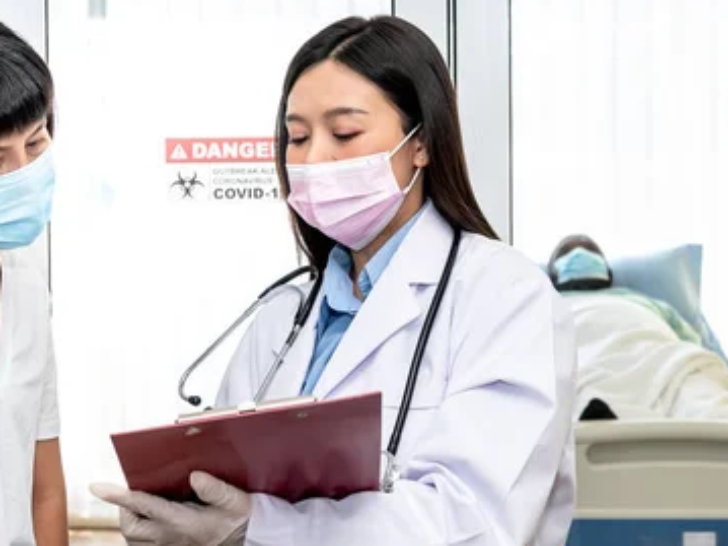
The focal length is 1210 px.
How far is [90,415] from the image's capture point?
2.32m

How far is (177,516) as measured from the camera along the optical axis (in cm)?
117

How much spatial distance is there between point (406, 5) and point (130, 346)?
2.77 ft

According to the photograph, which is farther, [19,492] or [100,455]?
[100,455]

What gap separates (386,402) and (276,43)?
46.6 inches

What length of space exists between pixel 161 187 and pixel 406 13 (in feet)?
1.90

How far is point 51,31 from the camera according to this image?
231cm

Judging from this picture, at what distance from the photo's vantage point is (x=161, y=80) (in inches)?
91.9

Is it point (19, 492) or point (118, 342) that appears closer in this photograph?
point (19, 492)

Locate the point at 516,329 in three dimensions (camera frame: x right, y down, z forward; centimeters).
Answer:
(16, 6, 128)

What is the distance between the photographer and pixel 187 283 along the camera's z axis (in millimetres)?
2356

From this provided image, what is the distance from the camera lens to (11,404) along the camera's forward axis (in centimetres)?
132

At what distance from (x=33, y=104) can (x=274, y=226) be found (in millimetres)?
1070

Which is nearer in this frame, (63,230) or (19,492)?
(19,492)

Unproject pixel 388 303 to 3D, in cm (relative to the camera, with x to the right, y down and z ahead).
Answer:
(3, 3, 137)

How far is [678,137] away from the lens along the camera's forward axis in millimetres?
2418

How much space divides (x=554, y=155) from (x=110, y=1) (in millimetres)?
914

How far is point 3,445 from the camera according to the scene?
1.30 meters

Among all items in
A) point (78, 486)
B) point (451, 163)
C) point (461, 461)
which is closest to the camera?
point (461, 461)

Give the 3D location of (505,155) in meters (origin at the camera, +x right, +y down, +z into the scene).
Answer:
(0.27, -0.23, 2.36)

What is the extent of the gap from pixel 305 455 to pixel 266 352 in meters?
0.39

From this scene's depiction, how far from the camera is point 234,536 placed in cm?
119

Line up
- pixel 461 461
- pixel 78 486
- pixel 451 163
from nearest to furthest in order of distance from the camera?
pixel 461 461 < pixel 451 163 < pixel 78 486
